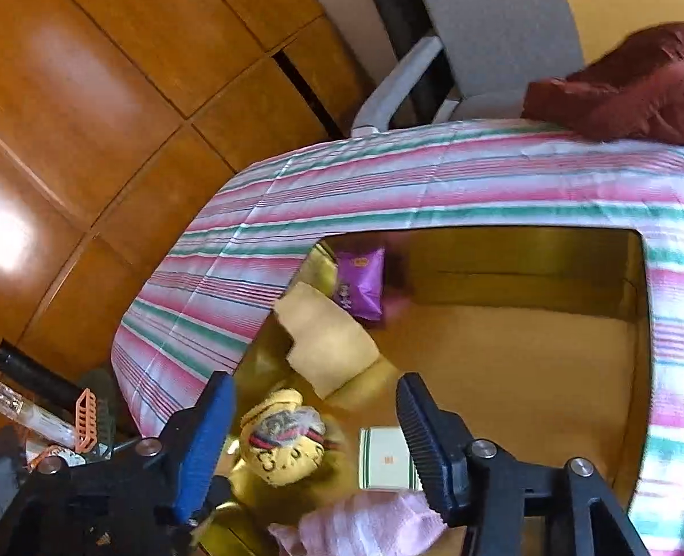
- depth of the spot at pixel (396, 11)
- Approx. 79.1 cm
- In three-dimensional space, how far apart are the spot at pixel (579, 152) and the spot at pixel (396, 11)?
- Approx. 82.5 cm
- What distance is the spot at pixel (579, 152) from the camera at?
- Approx. 27.3 cm
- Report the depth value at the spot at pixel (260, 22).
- Approx. 89.3 cm
